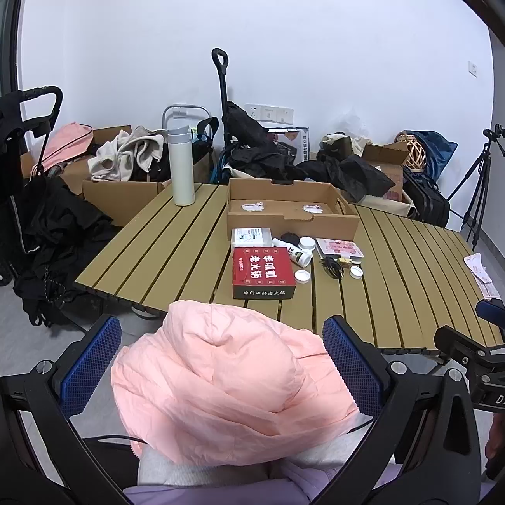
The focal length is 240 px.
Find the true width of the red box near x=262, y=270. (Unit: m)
Looks like 0.106 meters.
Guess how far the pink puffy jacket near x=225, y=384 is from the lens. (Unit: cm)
Its depth is about 22.0 centimeters.
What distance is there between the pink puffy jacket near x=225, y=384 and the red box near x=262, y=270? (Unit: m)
Roughly 0.229 meters in a straight line.
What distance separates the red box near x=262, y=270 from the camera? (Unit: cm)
The depth is 41.3 centimeters.
